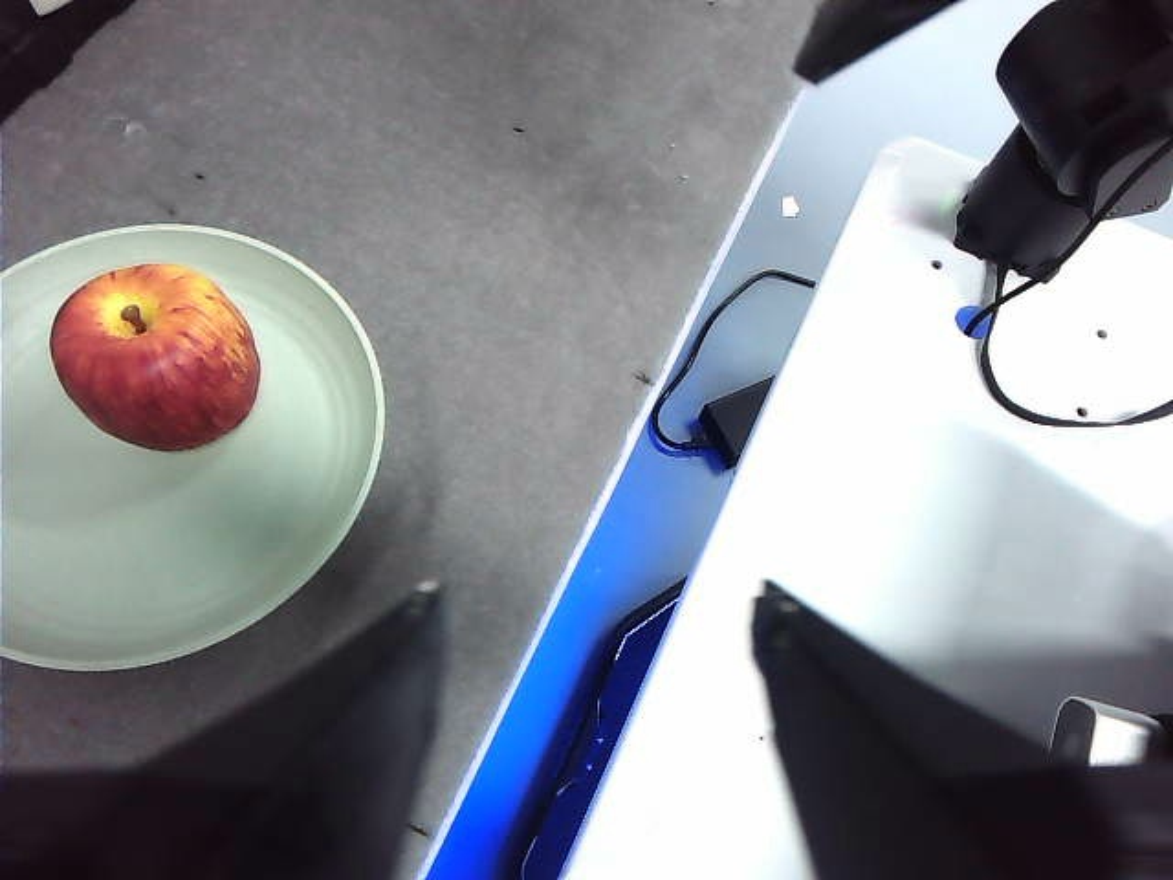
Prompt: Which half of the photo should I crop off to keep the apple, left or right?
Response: Right

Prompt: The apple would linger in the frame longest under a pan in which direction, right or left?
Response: Left

